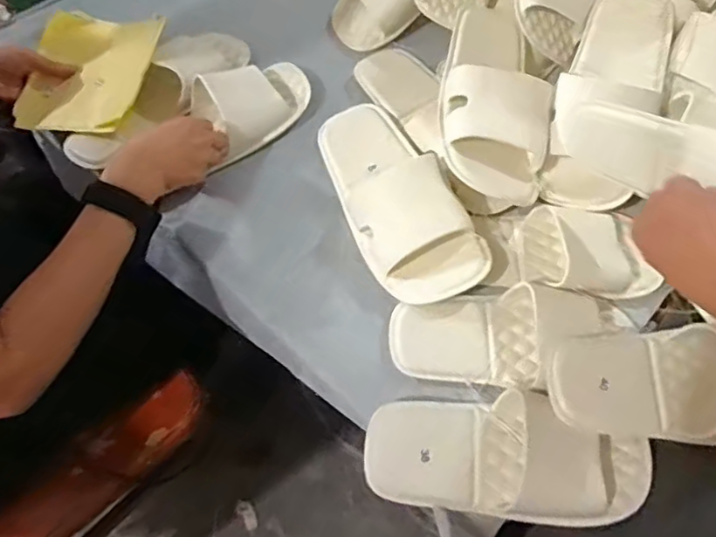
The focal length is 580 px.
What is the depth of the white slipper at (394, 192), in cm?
60.7
